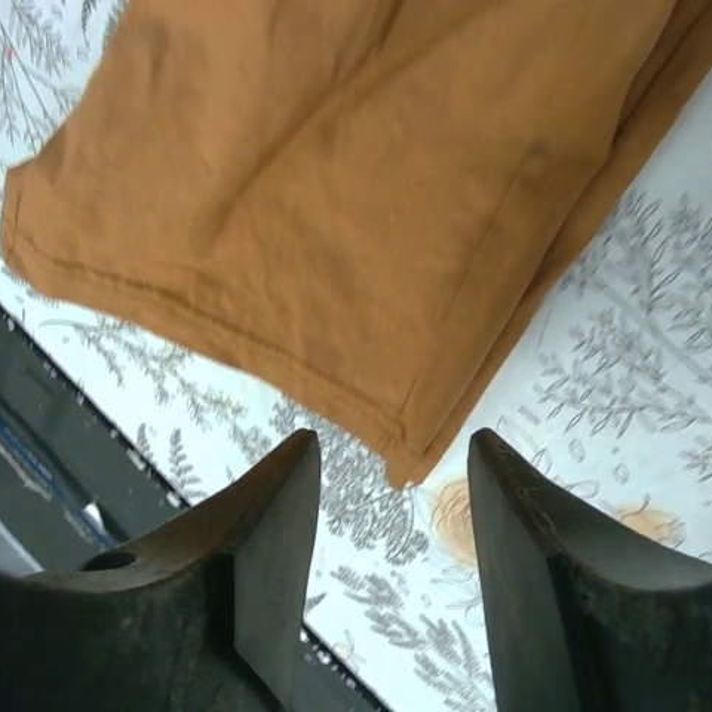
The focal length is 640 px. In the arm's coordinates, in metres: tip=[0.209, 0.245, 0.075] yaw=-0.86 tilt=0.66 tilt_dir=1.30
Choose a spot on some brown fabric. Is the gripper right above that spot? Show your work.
Brown fabric: at (318, 192)
Going straight down, the gripper lands at: (476, 356)
Gap right in the picture ≈ -0.053 m
Gap up in the picture ≈ 0.051 m
Picture right, in the arm's axes = (cos(yaw), sin(yaw)) = (cos(-0.86), sin(-0.86)) = (0.652, -0.758)
Picture up, in the arm's axes = (-sin(yaw), cos(yaw)) = (0.758, 0.652)
Move = gap right × picture right + gap up × picture up = -0.053 × (0.652, -0.758) + 0.051 × (0.758, 0.652) = (0.004, 0.073) m
Target = tip + move = (0.209, 0.245) + (0.004, 0.073) = (0.213, 0.318) m
Length of the move = √(0.004² + 0.073²) = 0.073 m
Lined up (within 0.02 m)? 0.073 ≥ 0.02, so no
